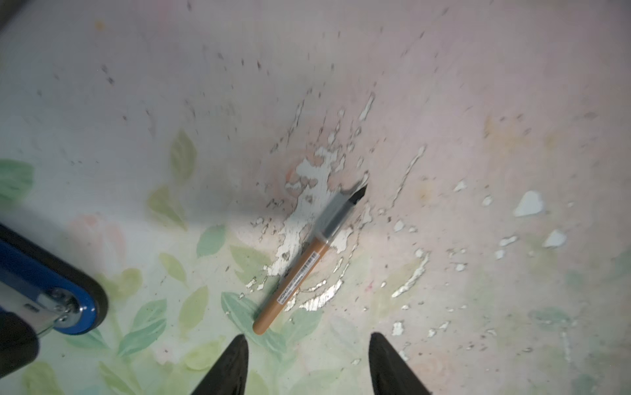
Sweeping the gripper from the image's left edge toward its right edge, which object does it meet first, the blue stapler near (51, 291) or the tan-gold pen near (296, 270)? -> the blue stapler
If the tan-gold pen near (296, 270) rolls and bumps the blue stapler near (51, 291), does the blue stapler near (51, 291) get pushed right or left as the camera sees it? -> left
